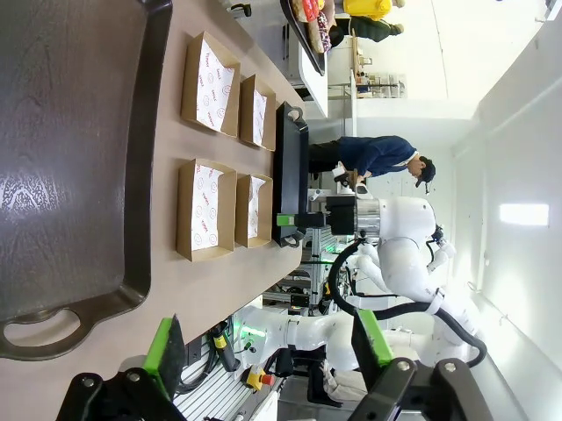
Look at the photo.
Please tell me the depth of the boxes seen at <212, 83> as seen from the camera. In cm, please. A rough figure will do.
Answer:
The camera is 49 cm from the boxes seen at <212, 83>.
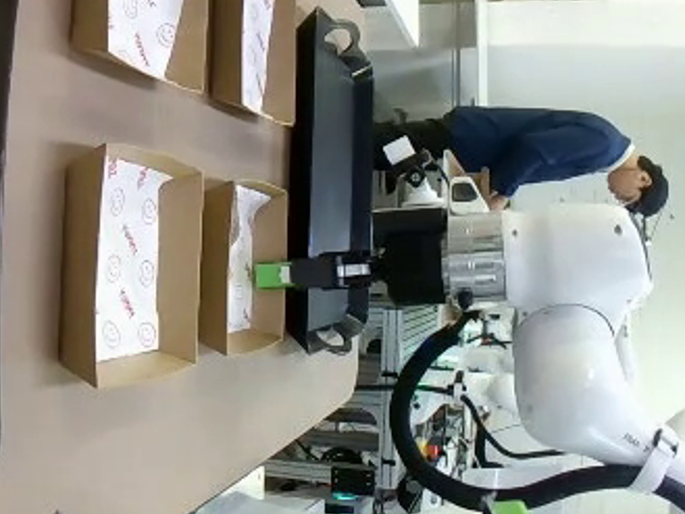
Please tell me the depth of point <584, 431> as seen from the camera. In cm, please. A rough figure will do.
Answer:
The camera is 57 cm from point <584, 431>.
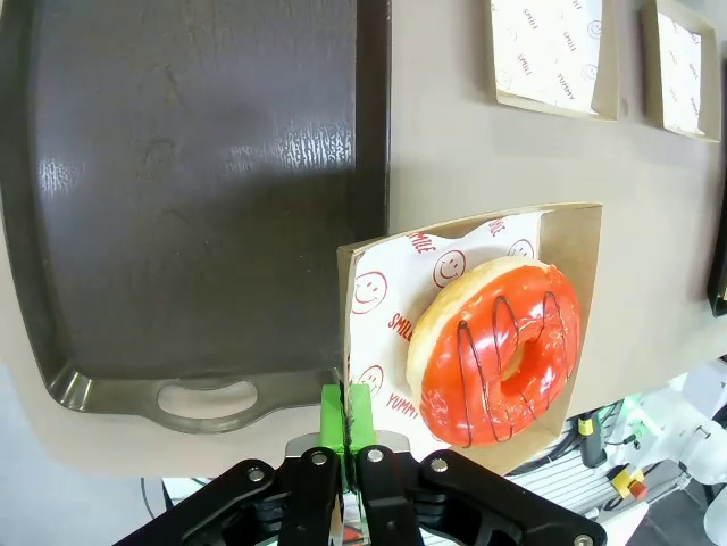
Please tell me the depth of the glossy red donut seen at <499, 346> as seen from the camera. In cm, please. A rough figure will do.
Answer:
The camera is 15 cm from the glossy red donut seen at <499, 346>.
